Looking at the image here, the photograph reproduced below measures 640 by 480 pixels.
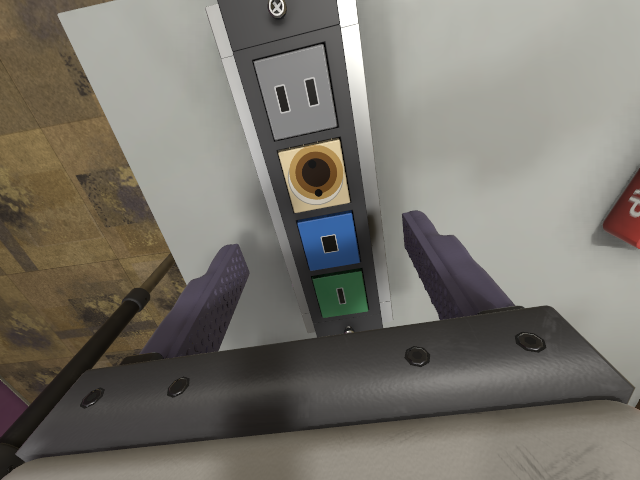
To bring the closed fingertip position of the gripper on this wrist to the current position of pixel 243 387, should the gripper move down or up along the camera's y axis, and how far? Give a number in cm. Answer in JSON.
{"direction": "down", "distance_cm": 2.7}

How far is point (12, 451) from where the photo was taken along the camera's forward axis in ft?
1.288

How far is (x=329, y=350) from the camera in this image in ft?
0.202

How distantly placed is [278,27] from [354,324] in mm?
211

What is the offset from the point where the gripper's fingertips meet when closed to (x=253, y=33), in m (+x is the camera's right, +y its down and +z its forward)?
(-0.035, -0.109, -0.005)

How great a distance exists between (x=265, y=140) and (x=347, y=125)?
0.050 metres

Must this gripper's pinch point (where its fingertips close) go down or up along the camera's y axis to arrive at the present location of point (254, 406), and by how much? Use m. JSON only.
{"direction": "down", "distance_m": 0.029}

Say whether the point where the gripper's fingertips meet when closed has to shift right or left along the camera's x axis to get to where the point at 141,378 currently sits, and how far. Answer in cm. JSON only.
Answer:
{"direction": "left", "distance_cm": 4.2}

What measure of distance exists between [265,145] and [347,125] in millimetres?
51

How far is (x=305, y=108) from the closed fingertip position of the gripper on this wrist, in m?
0.078

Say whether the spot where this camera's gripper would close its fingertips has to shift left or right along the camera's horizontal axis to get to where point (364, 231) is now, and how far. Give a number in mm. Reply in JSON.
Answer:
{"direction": "right", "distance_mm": 31}

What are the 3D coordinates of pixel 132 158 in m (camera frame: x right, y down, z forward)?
(-0.149, -0.065, 0.228)

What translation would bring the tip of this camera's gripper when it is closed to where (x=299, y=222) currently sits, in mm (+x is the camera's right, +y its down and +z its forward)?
(-15, -14, 44)

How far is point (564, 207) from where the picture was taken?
243mm

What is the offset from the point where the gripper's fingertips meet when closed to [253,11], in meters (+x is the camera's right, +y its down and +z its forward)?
(-0.034, -0.117, -0.009)

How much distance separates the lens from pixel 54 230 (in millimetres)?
1089

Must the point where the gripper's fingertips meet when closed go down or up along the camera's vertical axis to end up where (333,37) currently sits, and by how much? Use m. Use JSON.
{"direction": "up", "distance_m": 0.107}

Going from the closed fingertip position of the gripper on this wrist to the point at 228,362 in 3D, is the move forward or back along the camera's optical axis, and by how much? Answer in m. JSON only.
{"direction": "back", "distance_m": 0.088}

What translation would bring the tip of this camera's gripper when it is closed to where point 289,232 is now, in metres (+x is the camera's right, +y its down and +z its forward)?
(-0.022, -0.008, 0.050)

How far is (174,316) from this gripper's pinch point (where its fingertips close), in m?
0.076
